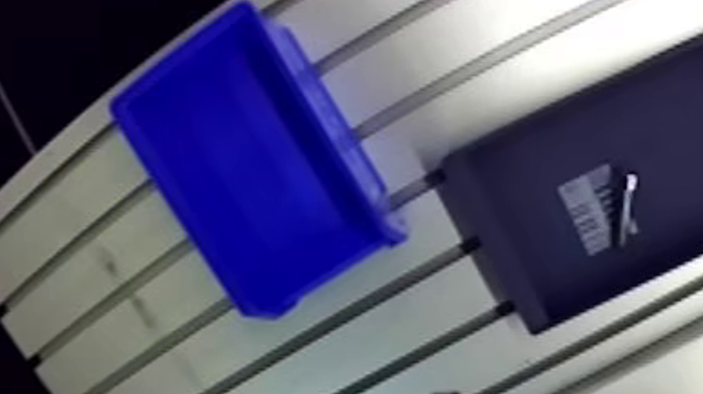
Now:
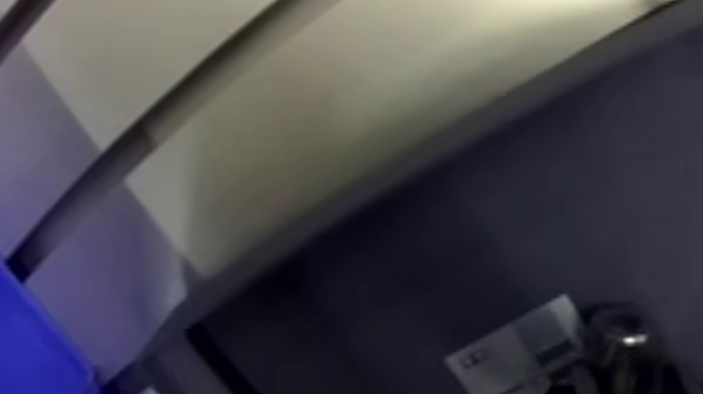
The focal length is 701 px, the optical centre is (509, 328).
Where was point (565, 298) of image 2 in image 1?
[607, 165]
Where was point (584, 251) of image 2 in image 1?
[615, 146]
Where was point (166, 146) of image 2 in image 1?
[453, 89]
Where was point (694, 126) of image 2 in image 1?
[657, 101]
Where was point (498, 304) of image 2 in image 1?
[581, 165]
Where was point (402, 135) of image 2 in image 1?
[550, 97]
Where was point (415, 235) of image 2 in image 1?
[552, 134]
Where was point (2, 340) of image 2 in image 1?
[359, 158]
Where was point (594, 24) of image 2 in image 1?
[622, 63]
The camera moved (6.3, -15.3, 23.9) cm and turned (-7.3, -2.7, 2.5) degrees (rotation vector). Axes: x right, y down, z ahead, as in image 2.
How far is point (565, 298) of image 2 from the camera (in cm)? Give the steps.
In image 1: (607, 165)
Lens distortion: small
With the camera's turn undone = (607, 165) rotated by (7.3, 2.7, -2.5) degrees = (636, 61)
Parallax in y = 61 − 298 = -237 px
Pixels from centre = 61 − 328 = -267 px
Depth = (focal length × move down − pixels from centre × move ahead) / parallax = (701 × (-15.3) − (-267) × 23.9) / (-237) = (-10725.3 − (-6381.3)) / (-237) = -4344 / (-237) = 18.3 cm
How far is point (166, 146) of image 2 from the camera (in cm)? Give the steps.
In image 1: (453, 89)
Lens distortion: too large to triangulate
Estimated depth ≈ 15.5 cm
